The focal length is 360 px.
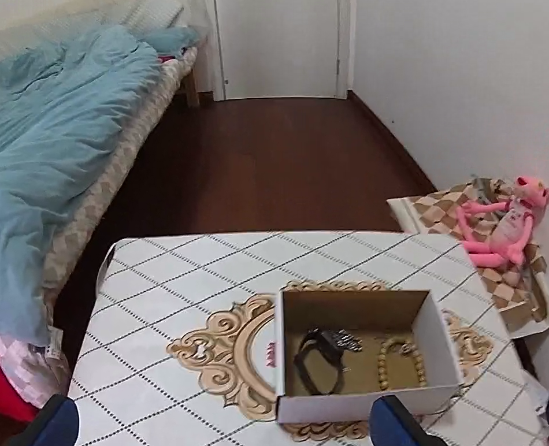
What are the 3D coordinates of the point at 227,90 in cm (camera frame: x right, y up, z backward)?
(-29.4, 94.4, -236.9)

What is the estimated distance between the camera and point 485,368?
1.196 feet

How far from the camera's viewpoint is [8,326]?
0.357 meters

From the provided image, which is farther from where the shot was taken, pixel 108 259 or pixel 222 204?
pixel 222 204

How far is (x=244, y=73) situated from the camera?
2.297m

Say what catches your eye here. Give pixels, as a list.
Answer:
- open cardboard box (364, 407)
- beige bead bracelet (401, 364)
- black band (315, 364)

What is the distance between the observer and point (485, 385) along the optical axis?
1.136 ft

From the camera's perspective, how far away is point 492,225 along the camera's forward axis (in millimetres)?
915

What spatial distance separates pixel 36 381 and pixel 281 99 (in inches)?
92.32

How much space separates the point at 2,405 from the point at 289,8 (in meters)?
2.437

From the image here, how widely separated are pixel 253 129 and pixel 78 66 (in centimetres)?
100.7

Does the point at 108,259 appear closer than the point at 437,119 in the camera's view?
Yes

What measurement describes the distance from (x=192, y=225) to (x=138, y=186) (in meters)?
0.405

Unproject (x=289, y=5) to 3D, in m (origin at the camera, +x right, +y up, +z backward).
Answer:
(0.149, 1.438, -2.016)

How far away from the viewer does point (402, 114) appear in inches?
65.25

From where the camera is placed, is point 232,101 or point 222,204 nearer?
point 222,204

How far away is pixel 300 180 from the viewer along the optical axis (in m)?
1.539

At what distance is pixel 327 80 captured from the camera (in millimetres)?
2374
